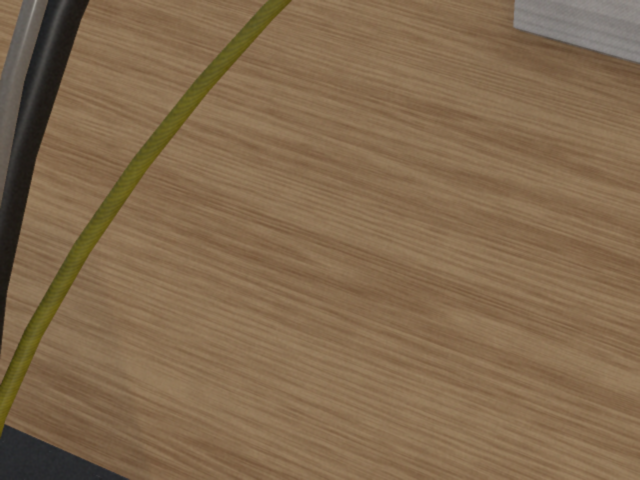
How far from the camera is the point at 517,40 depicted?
62.6 centimetres

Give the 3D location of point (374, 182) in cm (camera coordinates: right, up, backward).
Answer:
(1.7, 1.8, -55.9)

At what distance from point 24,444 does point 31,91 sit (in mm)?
98

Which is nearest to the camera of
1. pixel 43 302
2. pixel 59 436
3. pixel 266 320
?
pixel 43 302

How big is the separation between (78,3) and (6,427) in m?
0.115

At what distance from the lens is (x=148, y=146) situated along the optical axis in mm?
364

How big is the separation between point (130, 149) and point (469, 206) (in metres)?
0.111

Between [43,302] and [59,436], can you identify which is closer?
[43,302]

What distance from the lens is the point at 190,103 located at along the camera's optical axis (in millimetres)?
370

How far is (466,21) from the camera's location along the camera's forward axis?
63.7 cm

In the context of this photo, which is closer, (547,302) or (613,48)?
(547,302)

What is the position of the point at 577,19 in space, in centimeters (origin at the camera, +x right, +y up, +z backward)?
(8.8, 7.5, -61.4)

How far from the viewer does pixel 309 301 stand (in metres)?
0.512

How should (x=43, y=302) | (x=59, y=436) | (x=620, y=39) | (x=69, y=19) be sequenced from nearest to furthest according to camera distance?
1. (x=69, y=19)
2. (x=43, y=302)
3. (x=59, y=436)
4. (x=620, y=39)

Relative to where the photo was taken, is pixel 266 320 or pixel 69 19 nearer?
pixel 69 19

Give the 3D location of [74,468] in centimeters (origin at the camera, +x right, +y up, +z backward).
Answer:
(-5.4, -5.0, -39.3)

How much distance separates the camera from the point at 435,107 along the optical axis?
23.33 inches

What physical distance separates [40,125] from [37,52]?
0.56 inches

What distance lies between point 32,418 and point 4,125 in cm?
18.0

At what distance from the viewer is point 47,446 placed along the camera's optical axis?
0.398 meters

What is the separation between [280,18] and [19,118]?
31.4 cm

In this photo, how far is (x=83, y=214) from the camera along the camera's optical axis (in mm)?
547

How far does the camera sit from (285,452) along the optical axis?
46.2cm
